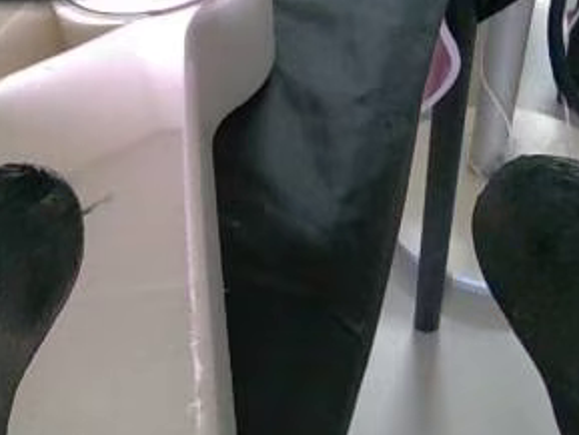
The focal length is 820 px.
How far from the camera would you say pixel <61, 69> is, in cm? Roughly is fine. It's about 15 cm away.
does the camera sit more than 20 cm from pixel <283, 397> No
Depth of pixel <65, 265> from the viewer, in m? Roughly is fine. Around 0.10 m.
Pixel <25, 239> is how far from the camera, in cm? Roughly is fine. Somewhere near 8 cm.
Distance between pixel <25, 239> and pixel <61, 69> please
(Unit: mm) Best guess: 77 mm.
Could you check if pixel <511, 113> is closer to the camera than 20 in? No
